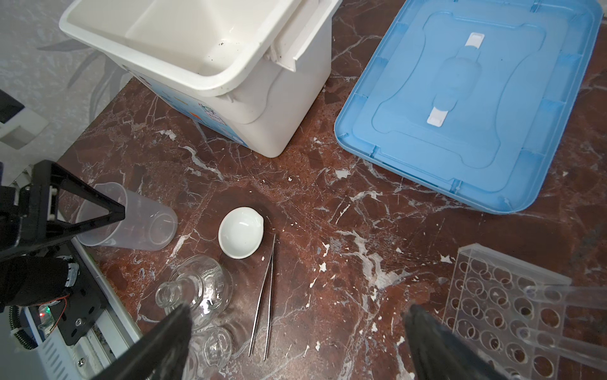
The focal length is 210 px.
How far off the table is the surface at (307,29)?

0.153 metres

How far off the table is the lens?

0.290 metres

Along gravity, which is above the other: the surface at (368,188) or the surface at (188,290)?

the surface at (188,290)

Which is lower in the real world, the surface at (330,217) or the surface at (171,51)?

the surface at (330,217)

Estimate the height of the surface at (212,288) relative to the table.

0.052 metres

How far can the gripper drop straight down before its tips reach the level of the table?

0.187 metres

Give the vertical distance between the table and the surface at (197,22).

0.056 metres

